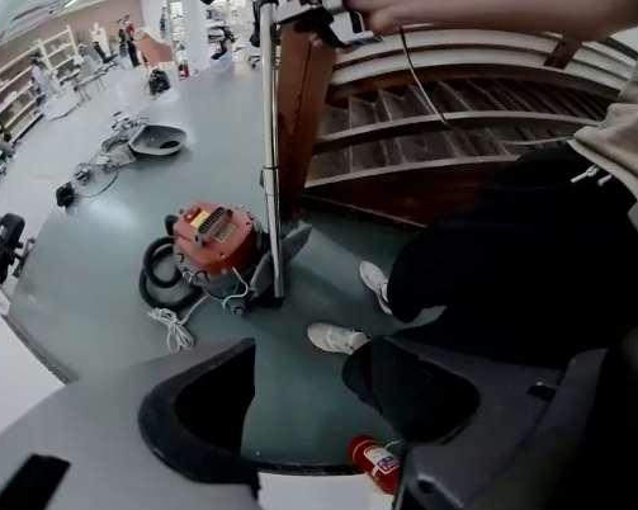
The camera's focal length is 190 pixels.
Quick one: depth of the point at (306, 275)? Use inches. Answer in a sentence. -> The camera sees the point at (306, 275) at a depth of 39.2 in.
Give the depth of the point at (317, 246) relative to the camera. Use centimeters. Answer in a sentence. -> In camera coordinates, the point at (317, 246) has a depth of 108.4 cm.
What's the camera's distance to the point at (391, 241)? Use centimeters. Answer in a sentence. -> The depth of the point at (391, 241) is 121.1 cm.
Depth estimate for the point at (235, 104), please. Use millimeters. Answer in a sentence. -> The point at (235, 104) appears at a camera distance of 1543 mm.
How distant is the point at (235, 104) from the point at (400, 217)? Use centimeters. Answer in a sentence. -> Measured point to point, the point at (400, 217) and the point at (235, 104) are 192.8 cm apart.
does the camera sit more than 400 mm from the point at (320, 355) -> Yes
